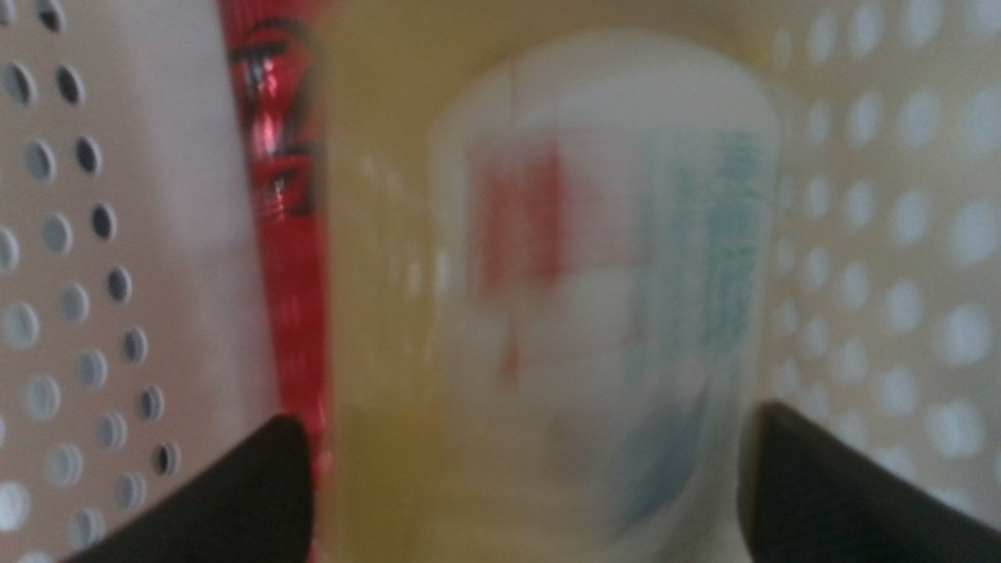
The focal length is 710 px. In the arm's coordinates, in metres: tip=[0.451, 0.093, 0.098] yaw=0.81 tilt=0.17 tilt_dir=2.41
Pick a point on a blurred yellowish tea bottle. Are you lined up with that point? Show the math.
Blurred yellowish tea bottle: pixel (548, 282)
Where the gripper would land: (520, 319)
Gap right in the picture ≈ 0.009 m
Gap up in the picture ≈ 0.011 m
Picture right, in the arm's axes = (cos(yaw), sin(yaw)) = (cos(0.81), sin(0.81)) = (0.689, 0.724)
Picture up, in the arm's axes = (-sin(yaw), cos(yaw)) = (-0.724, 0.689)
Move = gap right × picture right + gap up × picture up = 0.009 × (0.689, 0.724) + 0.011 × (-0.724, 0.689) = (-0.002, 0.014) m
Goal = tip + move = (0.451, 0.093) + (-0.002, 0.014) = (0.449, 0.107) m
Distance to move = √((-0.002)² + 0.014²) = 0.014 m
Lined up (within 0.02 m)? 0.014 < 0.02, so yes
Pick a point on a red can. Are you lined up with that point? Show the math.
Red can: pixel (274, 188)
Where the gripper would land: (520, 319)
Gap right in the picture ≈ -0.068 m
Gap up in the picture ≈ 0.041 m
Picture right, in the arm's axes = (cos(yaw), sin(yaw)) = (cos(0.81), sin(0.81)) = (0.689, 0.724)
Picture up, in the arm's axes = (-sin(yaw), cos(yaw)) = (-0.724, 0.689)
Move = gap right × picture right + gap up × picture up = -0.068 × (0.689, 0.724) + 0.041 × (-0.724, 0.689) = (-0.077, -0.021) m
Goal = tip + move = (0.451, 0.093) + (-0.077, -0.021) = (0.374, 0.072) m
Distance to move = √((-0.077)² + (-0.021)²) = 0.080 m
Lined up (within 0.02 m)? 0.080 ≥ 0.02, so no
